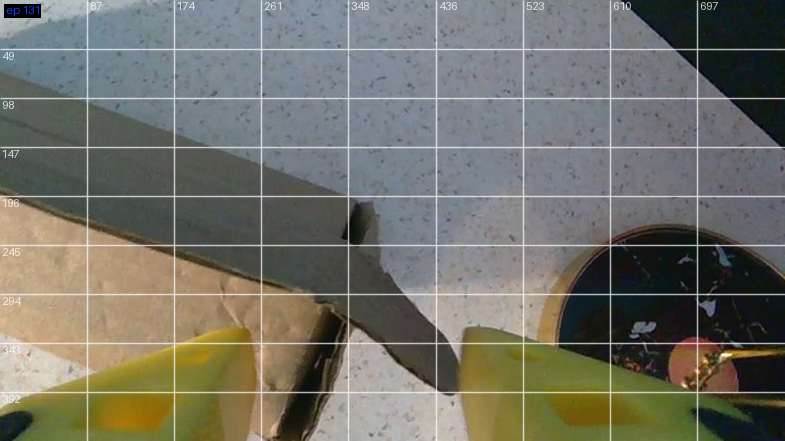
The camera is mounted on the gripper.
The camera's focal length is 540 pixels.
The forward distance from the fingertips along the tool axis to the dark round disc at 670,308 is 0.147m.
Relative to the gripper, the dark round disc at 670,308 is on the right.
